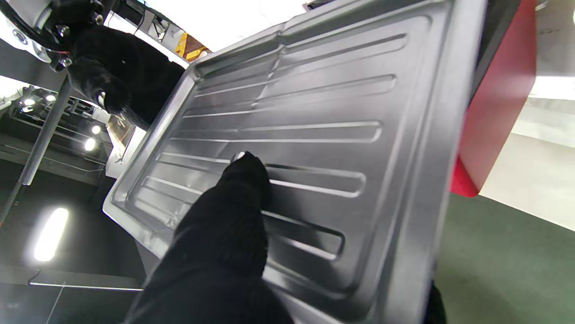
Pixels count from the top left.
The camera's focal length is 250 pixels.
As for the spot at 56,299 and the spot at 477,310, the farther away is the spot at 56,299.
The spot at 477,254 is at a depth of 49.9 cm.
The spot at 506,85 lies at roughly 24.9 cm from the camera.
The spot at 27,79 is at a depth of 80.1 cm.
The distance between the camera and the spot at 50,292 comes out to 248.4 cm.
